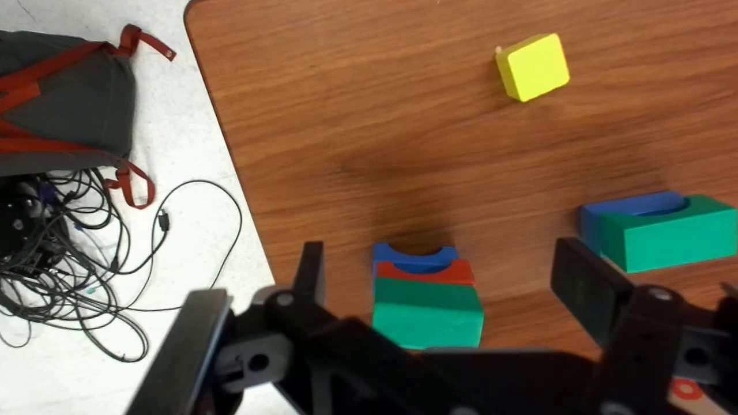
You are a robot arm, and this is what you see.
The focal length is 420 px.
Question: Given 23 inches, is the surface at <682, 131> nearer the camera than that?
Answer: Yes.

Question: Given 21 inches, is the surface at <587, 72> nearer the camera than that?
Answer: Yes.

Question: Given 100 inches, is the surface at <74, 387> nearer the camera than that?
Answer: Yes.

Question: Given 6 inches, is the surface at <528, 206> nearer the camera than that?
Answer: No.

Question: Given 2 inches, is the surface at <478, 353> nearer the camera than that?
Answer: No.

